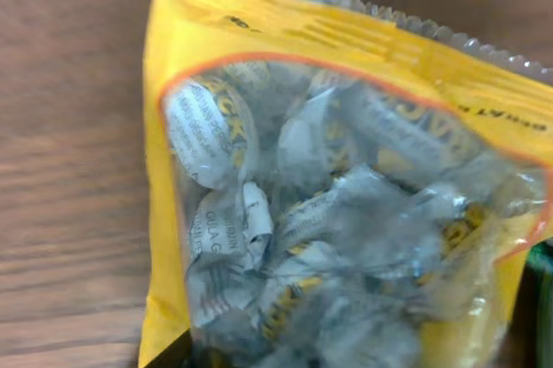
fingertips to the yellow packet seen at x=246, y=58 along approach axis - 3 centimeters
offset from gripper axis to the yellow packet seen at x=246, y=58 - 1 centimeter left / 6 centimeters up
